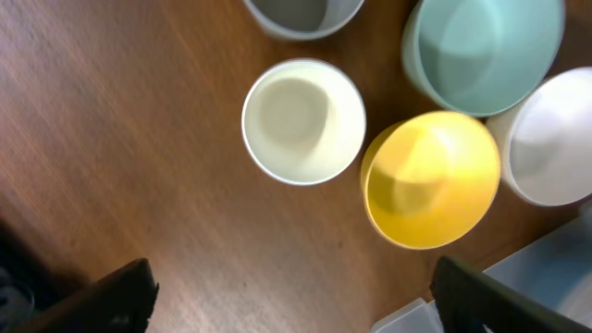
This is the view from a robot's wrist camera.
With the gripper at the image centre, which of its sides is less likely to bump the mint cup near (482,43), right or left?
Left
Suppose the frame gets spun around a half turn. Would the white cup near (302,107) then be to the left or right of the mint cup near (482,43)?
Right
